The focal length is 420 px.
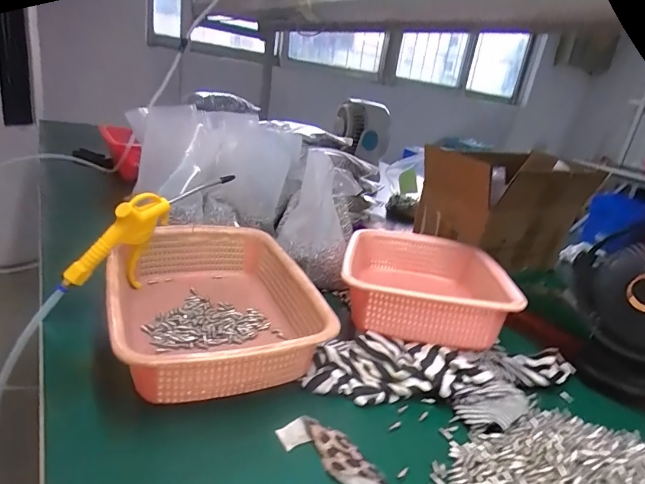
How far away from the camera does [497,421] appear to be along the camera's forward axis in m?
0.42

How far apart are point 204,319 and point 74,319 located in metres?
0.15

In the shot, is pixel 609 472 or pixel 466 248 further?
pixel 466 248

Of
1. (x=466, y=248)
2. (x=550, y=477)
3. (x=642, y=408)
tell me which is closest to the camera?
(x=550, y=477)

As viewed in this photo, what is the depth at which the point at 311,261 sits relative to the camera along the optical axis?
2.053ft

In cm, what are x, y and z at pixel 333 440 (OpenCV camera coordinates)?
(1.0, 18.0, 38.5)

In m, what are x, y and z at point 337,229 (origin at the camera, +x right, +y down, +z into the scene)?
(0.023, -0.019, 0.645)

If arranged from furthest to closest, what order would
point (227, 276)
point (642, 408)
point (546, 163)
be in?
point (546, 163) > point (227, 276) > point (642, 408)

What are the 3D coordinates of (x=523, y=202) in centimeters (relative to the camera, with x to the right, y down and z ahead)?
(33.8, -6.6, 71.5)

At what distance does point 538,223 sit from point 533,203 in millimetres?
81

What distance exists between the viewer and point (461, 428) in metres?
0.43

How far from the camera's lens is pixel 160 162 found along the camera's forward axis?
1.06m

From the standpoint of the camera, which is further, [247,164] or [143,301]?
[247,164]

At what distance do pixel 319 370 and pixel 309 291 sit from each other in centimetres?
8.9

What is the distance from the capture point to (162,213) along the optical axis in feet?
1.70

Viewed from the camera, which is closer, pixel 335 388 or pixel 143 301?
pixel 335 388

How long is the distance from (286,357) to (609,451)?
325 mm

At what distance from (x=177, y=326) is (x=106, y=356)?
94mm

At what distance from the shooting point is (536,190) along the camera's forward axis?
27.88 inches

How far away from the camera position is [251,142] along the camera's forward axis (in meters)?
0.73

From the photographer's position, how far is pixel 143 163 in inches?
41.33

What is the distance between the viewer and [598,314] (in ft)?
1.72

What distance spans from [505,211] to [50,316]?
2.226 feet
